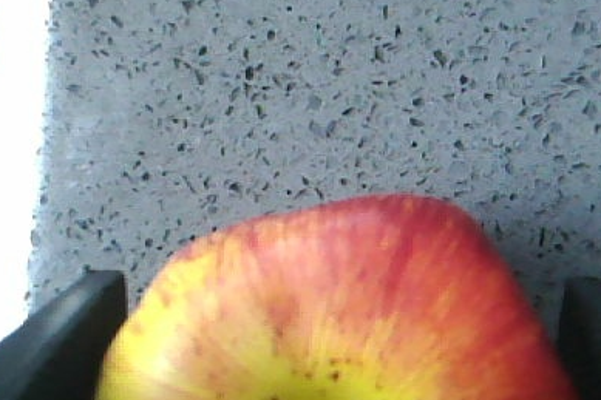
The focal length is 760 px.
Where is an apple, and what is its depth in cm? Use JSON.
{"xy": [331, 368], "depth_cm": 9.4}
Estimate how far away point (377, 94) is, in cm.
16.1
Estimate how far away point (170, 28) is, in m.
0.17
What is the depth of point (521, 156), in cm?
15.6
